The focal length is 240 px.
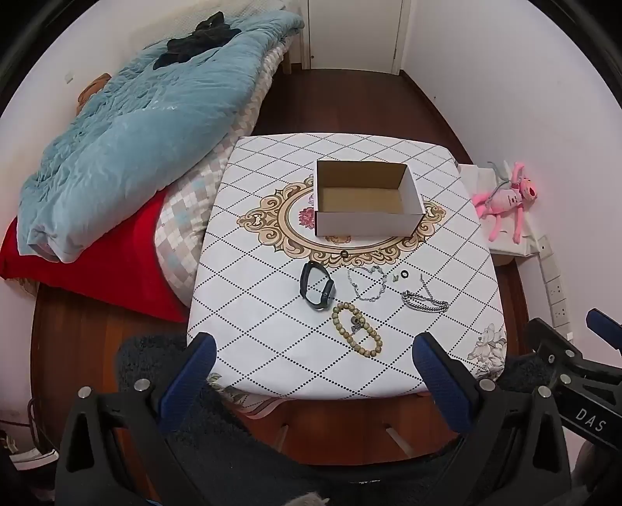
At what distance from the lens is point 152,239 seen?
366 mm

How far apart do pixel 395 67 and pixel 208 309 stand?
2.480 metres

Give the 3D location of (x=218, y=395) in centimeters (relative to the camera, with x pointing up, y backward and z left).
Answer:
(-20.1, -30.7, 14.5)

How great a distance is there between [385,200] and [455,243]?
0.161 meters

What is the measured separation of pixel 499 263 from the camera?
2.437 ft

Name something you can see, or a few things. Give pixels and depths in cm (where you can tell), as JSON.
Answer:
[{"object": "beaded bracelet", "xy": [356, 328]}, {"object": "open cardboard box", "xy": [367, 197], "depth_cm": 44.0}, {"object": "small dark ring", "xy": [404, 274]}, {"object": "heavier silver link bracelet", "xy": [423, 303]}, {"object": "black smartwatch", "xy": [317, 291], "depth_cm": 36.8}, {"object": "desk", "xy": [271, 351], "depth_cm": 33.0}]

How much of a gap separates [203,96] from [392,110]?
4.575 ft

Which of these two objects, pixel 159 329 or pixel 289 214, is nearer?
pixel 289 214

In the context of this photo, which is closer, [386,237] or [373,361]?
[373,361]

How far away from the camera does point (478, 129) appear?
87.5cm

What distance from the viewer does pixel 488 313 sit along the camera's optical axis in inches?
13.41

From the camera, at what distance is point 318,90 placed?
144.6 cm

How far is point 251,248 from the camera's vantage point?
0.400 meters

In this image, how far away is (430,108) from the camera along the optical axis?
1.316 meters

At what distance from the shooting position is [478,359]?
12.14 inches

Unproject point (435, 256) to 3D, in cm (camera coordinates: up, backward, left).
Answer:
(1.4, -38.9, -22.2)

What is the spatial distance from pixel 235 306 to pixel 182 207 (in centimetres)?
22.8
